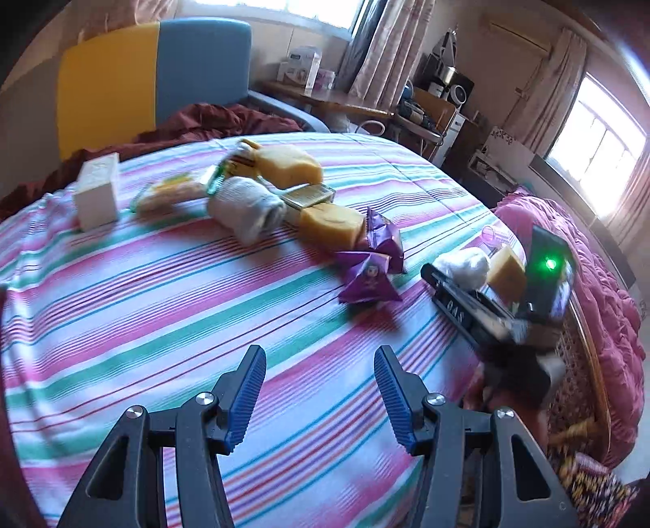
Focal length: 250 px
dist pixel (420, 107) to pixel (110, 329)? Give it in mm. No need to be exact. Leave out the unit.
2282
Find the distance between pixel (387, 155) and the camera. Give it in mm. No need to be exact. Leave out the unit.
537
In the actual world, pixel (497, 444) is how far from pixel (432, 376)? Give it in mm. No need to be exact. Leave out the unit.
154
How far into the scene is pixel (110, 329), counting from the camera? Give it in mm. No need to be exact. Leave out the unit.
137
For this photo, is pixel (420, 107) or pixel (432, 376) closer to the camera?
pixel (432, 376)
